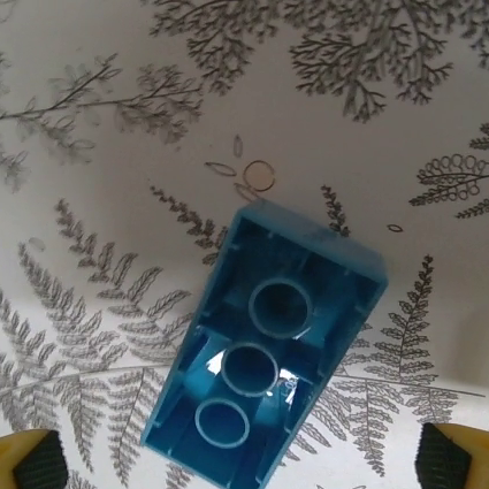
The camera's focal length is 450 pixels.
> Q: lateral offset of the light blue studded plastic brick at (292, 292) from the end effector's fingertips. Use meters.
0.011 m right
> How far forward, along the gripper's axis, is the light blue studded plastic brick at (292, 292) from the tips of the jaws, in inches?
0.7 in
